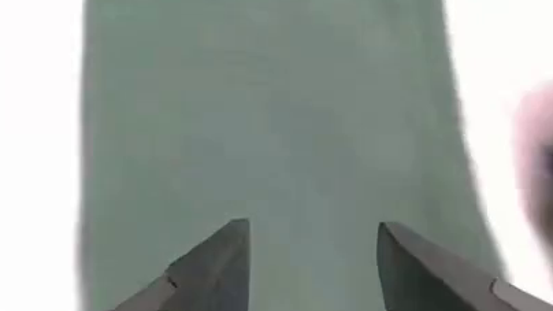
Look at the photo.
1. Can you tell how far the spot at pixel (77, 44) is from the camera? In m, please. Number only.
0.198
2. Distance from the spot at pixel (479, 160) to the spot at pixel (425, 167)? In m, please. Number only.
0.038
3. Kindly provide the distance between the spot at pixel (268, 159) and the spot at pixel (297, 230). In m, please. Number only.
0.037
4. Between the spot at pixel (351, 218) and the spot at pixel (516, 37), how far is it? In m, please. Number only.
0.169
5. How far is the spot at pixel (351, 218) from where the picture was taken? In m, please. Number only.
0.220
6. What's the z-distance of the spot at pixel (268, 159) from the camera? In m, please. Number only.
0.214
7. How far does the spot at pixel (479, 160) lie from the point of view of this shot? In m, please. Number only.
0.253
